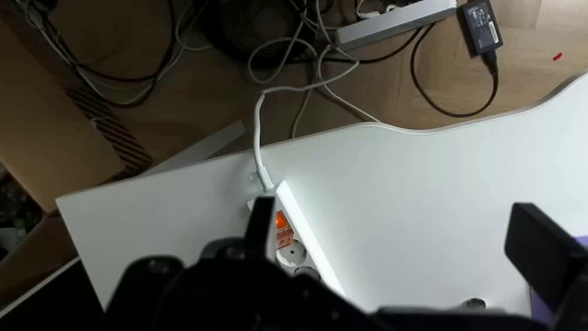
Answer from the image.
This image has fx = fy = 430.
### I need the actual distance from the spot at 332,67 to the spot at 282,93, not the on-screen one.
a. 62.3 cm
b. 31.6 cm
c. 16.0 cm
c

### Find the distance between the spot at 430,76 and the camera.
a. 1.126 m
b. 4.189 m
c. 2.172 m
a

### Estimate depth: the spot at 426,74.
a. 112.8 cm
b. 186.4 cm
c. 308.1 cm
a

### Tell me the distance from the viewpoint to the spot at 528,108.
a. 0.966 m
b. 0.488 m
b

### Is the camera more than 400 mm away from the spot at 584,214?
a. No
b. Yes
b

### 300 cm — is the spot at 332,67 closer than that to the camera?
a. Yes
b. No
a

